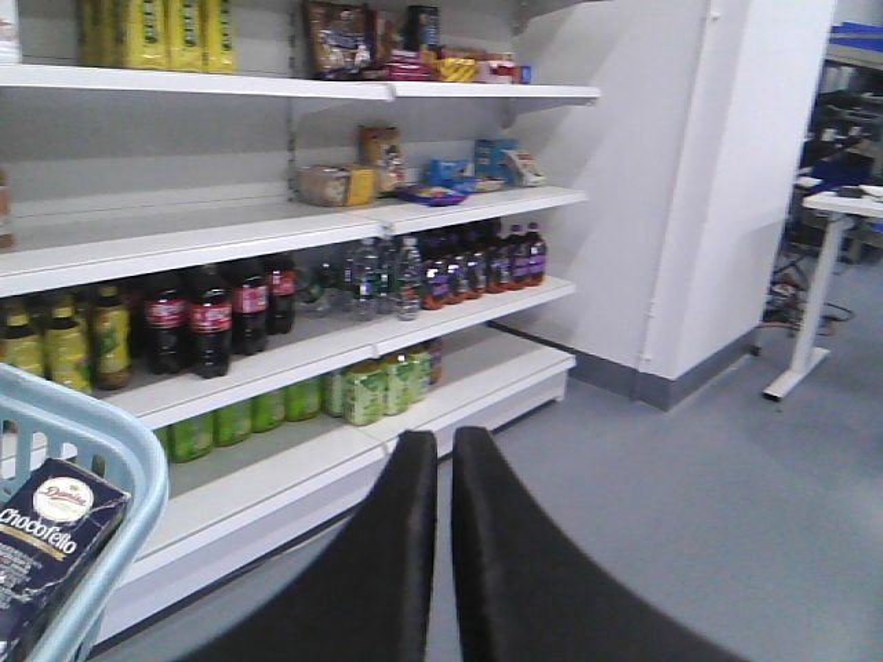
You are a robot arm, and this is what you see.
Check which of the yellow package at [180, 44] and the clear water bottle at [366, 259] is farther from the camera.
The clear water bottle
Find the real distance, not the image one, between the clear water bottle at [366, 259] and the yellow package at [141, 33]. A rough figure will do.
30 inches
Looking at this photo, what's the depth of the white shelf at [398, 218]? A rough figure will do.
64 inches
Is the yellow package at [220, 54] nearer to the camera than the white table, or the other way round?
The yellow package
